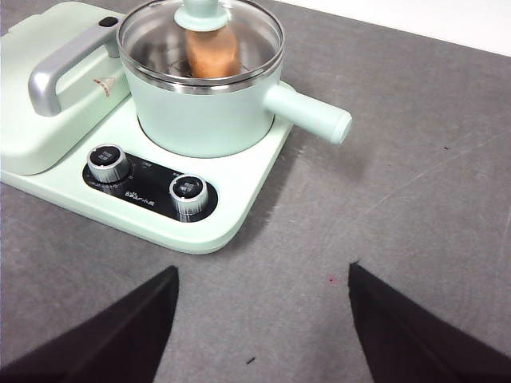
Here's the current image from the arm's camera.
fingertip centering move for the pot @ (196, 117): 0.060m to the left, 0.016m up
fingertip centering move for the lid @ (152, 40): 0.111m to the left, 0.081m up
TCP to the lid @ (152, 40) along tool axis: 0.289m
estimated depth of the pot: 0.324m
